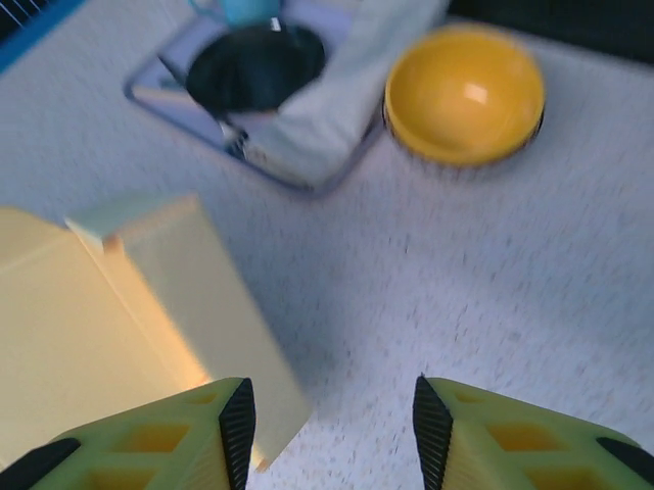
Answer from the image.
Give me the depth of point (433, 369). about 28.5 cm
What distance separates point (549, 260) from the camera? about 30.3 cm
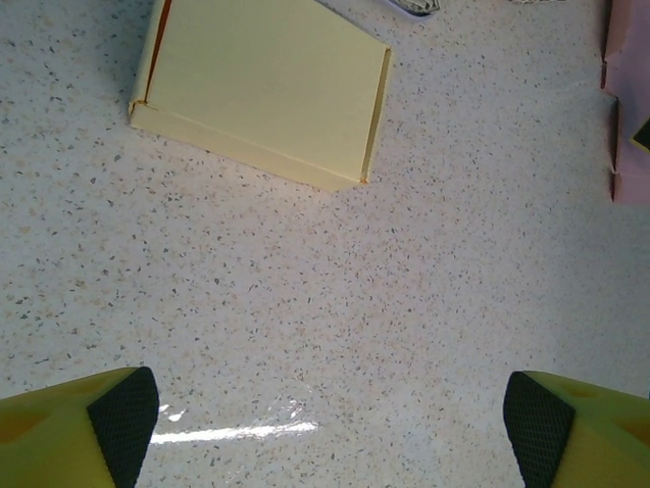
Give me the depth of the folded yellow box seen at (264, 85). about 23.3 cm
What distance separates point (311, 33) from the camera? about 24.8 cm
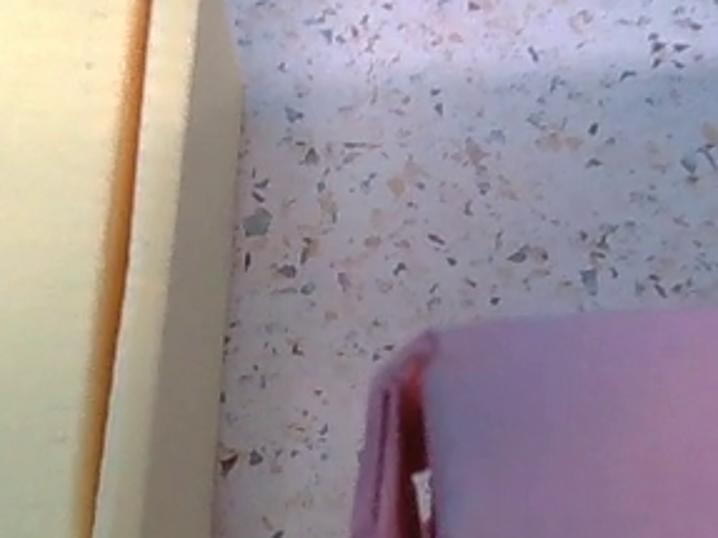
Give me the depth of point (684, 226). about 15.7 cm
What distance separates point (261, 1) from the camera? about 17.9 cm
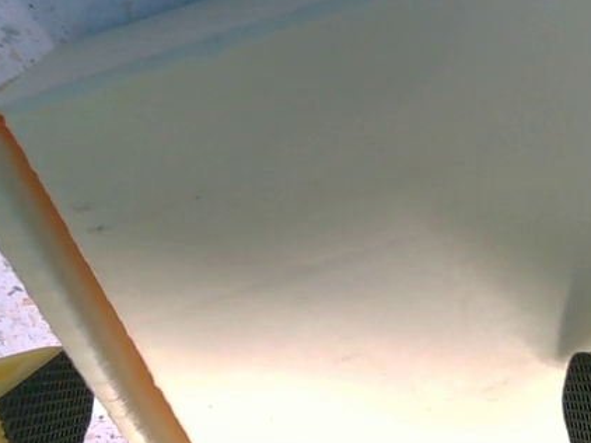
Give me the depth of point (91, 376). about 8.3 cm
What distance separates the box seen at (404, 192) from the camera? about 7.6 cm
